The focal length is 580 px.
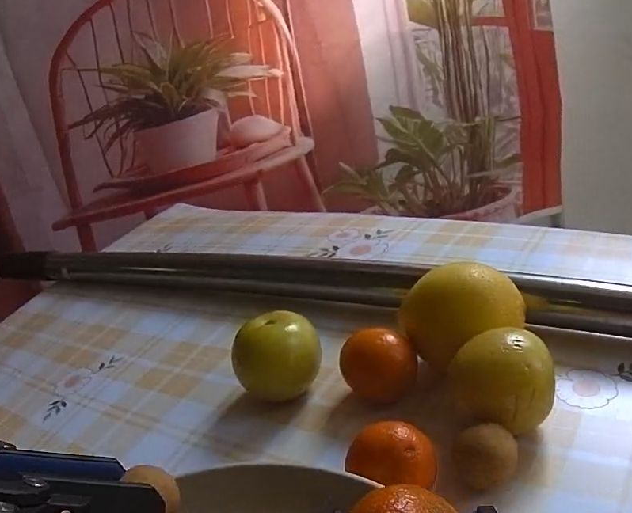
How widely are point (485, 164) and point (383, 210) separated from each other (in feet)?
0.708

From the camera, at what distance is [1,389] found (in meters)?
0.400

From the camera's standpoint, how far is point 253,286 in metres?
0.413

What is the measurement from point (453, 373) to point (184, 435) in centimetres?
14.8

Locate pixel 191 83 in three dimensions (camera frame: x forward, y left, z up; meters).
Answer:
(0.928, 0.207, 0.286)

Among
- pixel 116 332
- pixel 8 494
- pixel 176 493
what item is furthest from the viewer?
pixel 116 332

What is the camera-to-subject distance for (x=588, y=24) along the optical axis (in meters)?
1.144

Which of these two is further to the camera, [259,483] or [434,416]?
[434,416]

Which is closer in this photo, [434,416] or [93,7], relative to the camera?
[434,416]

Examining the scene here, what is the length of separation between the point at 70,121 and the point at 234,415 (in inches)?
29.99

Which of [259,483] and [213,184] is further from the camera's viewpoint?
[213,184]

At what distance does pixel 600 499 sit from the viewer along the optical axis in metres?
0.203

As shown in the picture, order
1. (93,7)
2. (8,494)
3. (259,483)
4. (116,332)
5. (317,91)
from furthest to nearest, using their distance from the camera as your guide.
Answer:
(317,91) → (93,7) → (116,332) → (259,483) → (8,494)

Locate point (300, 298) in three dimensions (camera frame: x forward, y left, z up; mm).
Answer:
(398, 10, -28)

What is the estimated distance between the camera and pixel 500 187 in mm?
1125

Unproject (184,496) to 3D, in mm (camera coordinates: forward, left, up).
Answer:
(229, 57, -97)

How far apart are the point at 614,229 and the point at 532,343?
125.2 cm

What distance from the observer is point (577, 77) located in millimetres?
1205

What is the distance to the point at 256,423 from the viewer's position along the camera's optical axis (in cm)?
29.8

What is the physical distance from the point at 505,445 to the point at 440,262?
210 millimetres

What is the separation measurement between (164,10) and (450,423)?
32.89 inches

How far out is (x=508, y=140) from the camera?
1094mm

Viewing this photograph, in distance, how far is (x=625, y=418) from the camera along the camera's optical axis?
0.239 m
